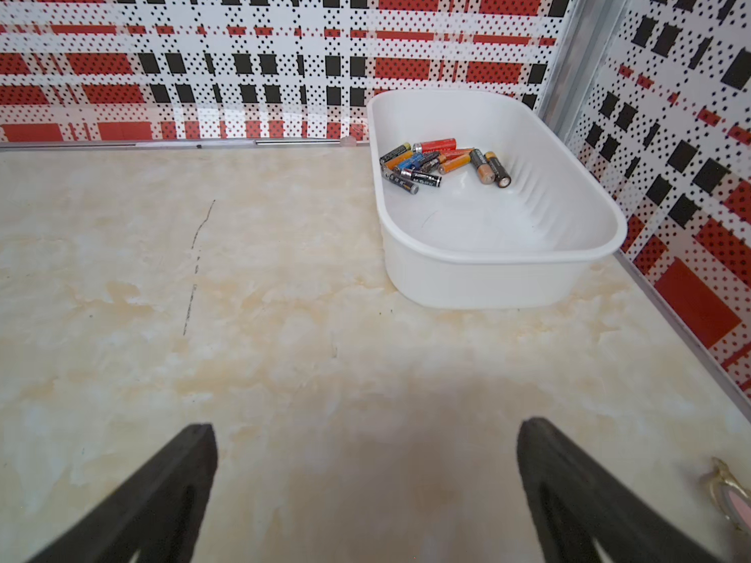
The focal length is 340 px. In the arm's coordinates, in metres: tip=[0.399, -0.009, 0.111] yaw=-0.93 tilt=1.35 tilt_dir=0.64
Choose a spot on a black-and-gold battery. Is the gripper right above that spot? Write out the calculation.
Black-and-gold battery: pixel (502, 178)
Going straight down, the gripper lands at: (359, 546)
Gap right in the picture ≈ 0.146 m
Gap up in the picture ≈ 0.284 m
Picture right, in the arm's axes = (cos(yaw), sin(yaw)) = (cos(-0.93), sin(-0.93)) = (0.598, -0.802)
Picture up, in the arm's axes = (-sin(yaw), cos(yaw)) = (0.802, 0.598)
Move = gap right × picture right + gap up × picture up = 0.146 × (0.598, -0.802) + 0.284 × (0.802, 0.598) = (0.315, 0.053) m
New position = tip + move = (0.399, -0.009) + (0.315, 0.053) = (0.714, 0.044) m
Length of the move = √(0.315² + 0.053²) = 0.319 m
Lined up (within 0.02 m)? 0.319 ≥ 0.02, so no
